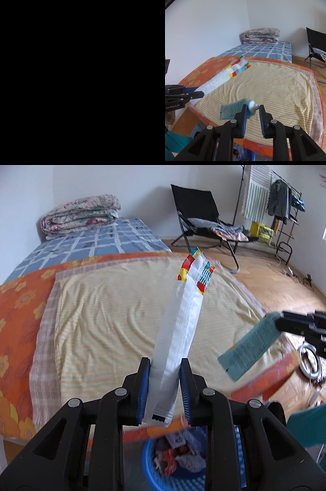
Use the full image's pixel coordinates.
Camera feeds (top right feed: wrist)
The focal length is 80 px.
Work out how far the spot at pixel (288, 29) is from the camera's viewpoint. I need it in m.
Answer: 1.250 m.
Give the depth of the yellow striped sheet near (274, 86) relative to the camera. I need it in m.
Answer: 0.357 m.
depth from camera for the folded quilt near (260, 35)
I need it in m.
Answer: 1.280 m.
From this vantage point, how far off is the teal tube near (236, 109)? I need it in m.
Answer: 0.134 m.
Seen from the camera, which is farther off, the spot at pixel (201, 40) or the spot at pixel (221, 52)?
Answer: The spot at pixel (221, 52).
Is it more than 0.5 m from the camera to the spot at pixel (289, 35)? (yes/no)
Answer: Yes.
